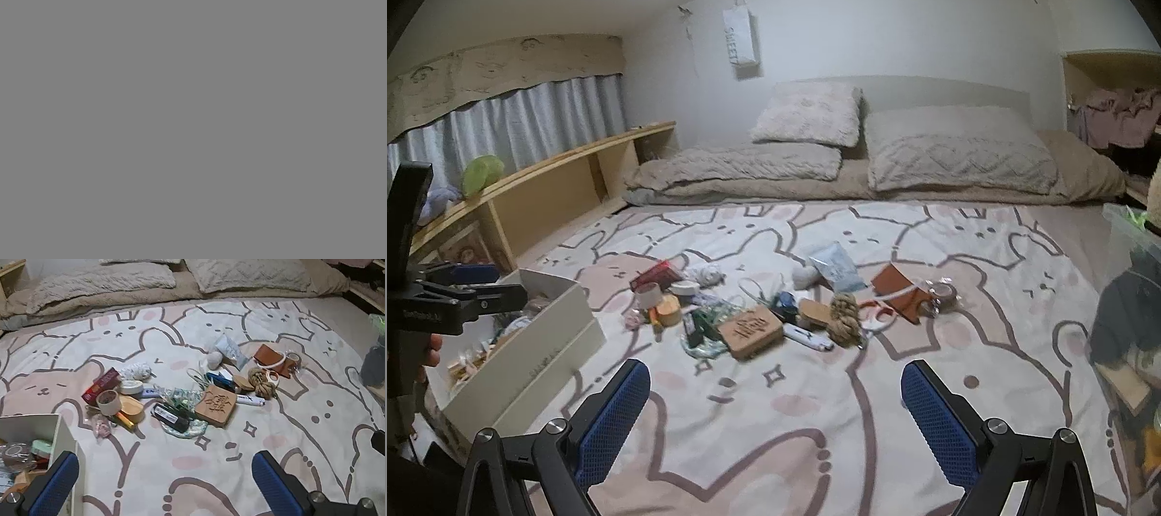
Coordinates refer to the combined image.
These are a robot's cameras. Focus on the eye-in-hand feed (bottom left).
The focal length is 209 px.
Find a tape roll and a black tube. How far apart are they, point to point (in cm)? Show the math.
Tape roll: pixel (108, 402), depth ~ 39.2 cm
Black tube: pixel (170, 417), depth ~ 37.6 cm
Offset across the image ~ 12.1 cm
Depth offset = 39.2 - 37.6 = 1.6 cm
Distance = sqrt(offset across the image**2 + depth offset**2) = sqrt(12.1**2 + 1.6**2) = 12.2 cm
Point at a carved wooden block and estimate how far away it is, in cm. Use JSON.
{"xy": [216, 406], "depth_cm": 37.8}
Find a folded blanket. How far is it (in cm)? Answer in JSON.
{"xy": [105, 287], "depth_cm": 76.1}
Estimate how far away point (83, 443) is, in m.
0.366
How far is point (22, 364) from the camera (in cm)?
56.3
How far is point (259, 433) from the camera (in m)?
0.348
